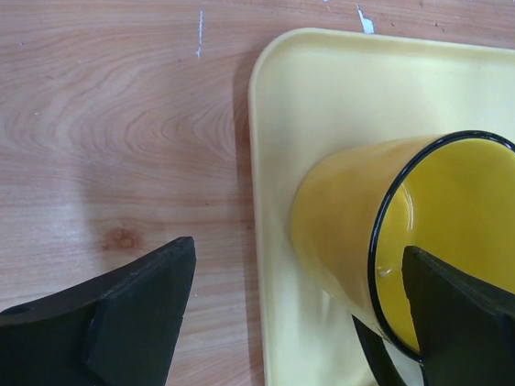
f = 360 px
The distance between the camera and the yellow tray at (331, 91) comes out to 19.5 centimeters.
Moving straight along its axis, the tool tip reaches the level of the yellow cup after 3.4 centimeters.
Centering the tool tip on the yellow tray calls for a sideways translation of 1.6 centimeters to the right.
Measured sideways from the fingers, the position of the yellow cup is 7.8 centimeters to the right.
